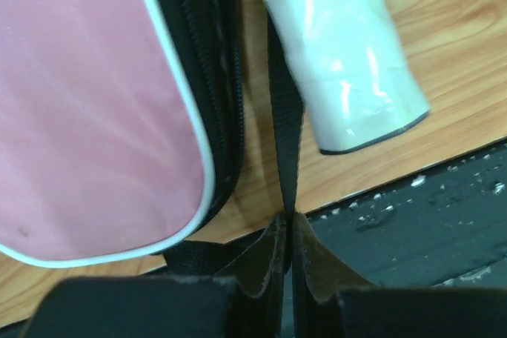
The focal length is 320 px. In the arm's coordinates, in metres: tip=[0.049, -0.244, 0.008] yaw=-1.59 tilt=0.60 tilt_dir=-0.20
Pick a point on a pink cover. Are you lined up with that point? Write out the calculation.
Pink cover: pixel (125, 159)
Spot straight below the gripper: (288, 216)
Gap right in the picture ≈ -0.062 m
Gap up in the picture ≈ 0.034 m
Picture right, in the arm's axes = (cos(yaw), sin(yaw)) = (cos(-1.59), sin(-1.59)) = (-0.019, -1.000)
Picture up, in the arm's axes = (-sin(yaw), cos(yaw)) = (1.000, -0.019)
Move = gap right · picture right + gap up · picture up = -0.062 · (-0.019, -1.000) + 0.034 · (1.000, -0.019) = (0.035, 0.061) m
New position = tip + move = (0.049, -0.244) + (0.035, 0.061) = (0.084, -0.183) m
Length of the move = √(0.035² + 0.061²) = 0.070 m
Lined up (within 0.02 m)? 0.070 ≥ 0.02, so no
